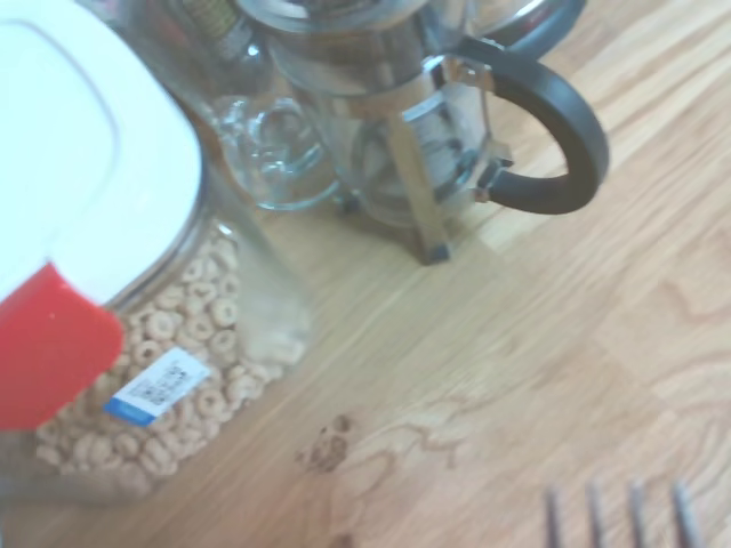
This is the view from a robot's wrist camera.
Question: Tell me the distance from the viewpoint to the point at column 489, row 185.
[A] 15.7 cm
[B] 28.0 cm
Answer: B

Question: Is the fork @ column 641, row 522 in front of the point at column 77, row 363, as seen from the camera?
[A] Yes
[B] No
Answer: B

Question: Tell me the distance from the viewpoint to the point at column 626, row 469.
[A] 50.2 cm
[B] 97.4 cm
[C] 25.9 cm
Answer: C

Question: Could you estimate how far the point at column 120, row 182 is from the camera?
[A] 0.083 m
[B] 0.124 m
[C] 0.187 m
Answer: C

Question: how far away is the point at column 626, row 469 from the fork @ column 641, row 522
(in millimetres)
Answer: 19 mm.

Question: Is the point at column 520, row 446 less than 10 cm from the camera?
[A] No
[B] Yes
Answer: A

